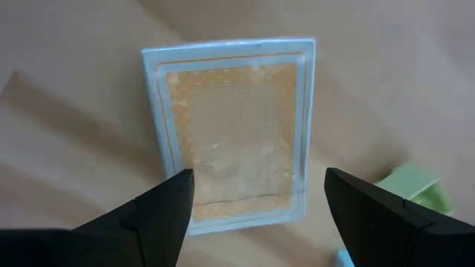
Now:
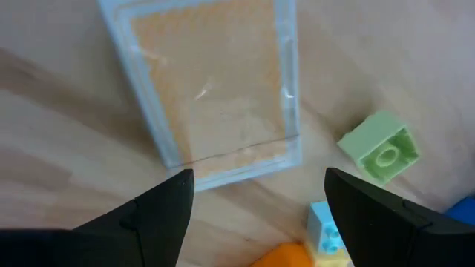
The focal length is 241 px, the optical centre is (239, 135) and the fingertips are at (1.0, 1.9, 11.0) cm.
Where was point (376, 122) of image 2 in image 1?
[404, 174]
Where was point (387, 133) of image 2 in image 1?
[417, 188]
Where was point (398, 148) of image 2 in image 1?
[430, 202]
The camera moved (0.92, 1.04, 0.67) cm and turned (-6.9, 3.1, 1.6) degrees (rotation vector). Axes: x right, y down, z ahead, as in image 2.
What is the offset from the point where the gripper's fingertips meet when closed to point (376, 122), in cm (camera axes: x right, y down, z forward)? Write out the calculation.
Same point in image 1: (404, 174)
Lens distortion: small
Without the rotation = (404, 174) rotated by (6.9, -3.1, -1.6) degrees = (384, 140)
Parallax in y = 140 - 122 = 18 px
Pixels from centre = 140 - 135 = 5 px
Depth = (focal length * move down - pixels from centre * move ahead) / parallax = (241 * 1.04 - 5 * 0.67) / 18 = (250.64 - 3.35) / 18 = 247.29 / 18 = 13.7 cm
Right of the camera = (x - centre x) * depth / focal length = (376 - 239) * 13.7 / 241 = 7.8 cm
Down from the camera = (y - centre y) * depth / focal length = (122 - 135) * 13.7 / 241 = -0.7 cm
From the fingertips = (right, down, depth) - fingertips = (7.8, -0.7, 13.7) - (1.0, 1.9, 11.0) = (6.8, -2.6, 2.7) cm
Between the fingers? no
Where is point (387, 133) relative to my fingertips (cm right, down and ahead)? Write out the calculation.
Same point in image 1: (417, 188)
Lens distortion: small
Without the rotation = (417, 188) rotated by (6.9, -3.1, -1.6) degrees = (396, 152)
Parallax in y = 152 - 133 = 19 px
Pixels from centre = 152 - 135 = 17 px
Depth = (focal length * move down - pixels from centre * move ahead) / parallax = (241 * 1.04 - 17 * 0.67) / 19 = (250.64 - 11.39) / 19 = 239.25 / 19 = 12.6 cm
Right of the camera = (x - centre x) * depth / focal length = (387 - 239) * 12.6 / 241 = 7.7 cm
Down from the camera = (y - centre y) * depth / focal length = (133 - 135) * 12.6 / 241 = -0.1 cm
From the fingertips = (right, down, depth) - fingertips = (7.7, -0.1, 12.6) - (1.0, 1.9, 11.0) = (6.7, -2.0, 1.6) cm
Between the fingers? no
